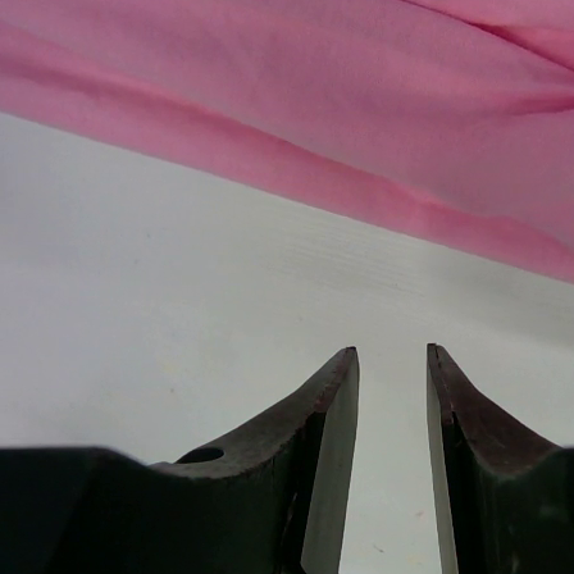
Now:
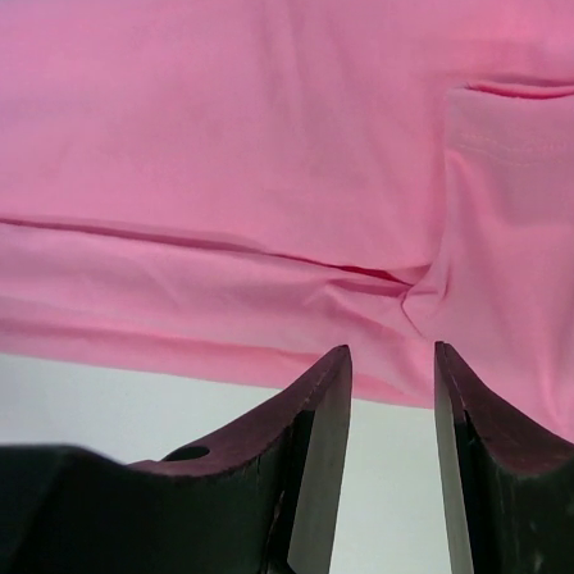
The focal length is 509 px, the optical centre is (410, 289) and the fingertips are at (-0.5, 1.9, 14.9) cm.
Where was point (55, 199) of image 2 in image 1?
out of view
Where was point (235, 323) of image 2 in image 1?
[346, 134]
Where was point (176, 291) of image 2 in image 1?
[257, 72]
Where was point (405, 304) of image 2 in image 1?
out of view
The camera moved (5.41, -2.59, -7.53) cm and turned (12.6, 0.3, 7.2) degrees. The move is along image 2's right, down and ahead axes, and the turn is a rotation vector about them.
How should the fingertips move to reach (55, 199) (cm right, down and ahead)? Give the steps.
Match in image 1: out of view, so can't triangulate
Estimated depth ≈ 23.5 cm
Right of the camera ≈ -16.6 cm
Down from the camera ≈ -4.2 cm
Offset = (right, down, depth) - fingertips = (-16.6, -4.2, 23.5) - (-0.5, 1.9, 14.9) = (-16.1, -6.1, 8.6) cm
Would closing now pinch that exact spot? no
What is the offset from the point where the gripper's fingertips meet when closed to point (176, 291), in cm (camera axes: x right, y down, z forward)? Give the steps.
Match in image 1: (257, 72)
Lens distortion: small
Corrected for the turn = (257, 72) rotated by (-12.6, -0.3, -7.2) degrees = (246, 214)
Parallax in y = 214 - 291 = -77 px
Pixels from centre = 214 - 289 = -75 px
Depth = (focal length · move down - pixels from centre · move ahead) / parallax = (509 · (-2.59) - (-75) · (-7.53)) / (-77) = (-1318.31 - 564.75) / (-77) = -1883.06 / (-77) = 24.5 cm
Right of the camera = (x - centre x) · depth / focal length = (176 - 410) · 24.5 / 509 = -11.3 cm
Down from the camera = (y - centre y) · depth / focal length = (291 - 289) · 24.5 / 509 = 0.1 cm
Offset = (right, down, depth) - fingertips = (-11.3, 0.1, 24.5) - (-0.5, 1.9, 14.9) = (-10.8, -1.8, 9.6) cm
Would closing now pinch that exact spot? no
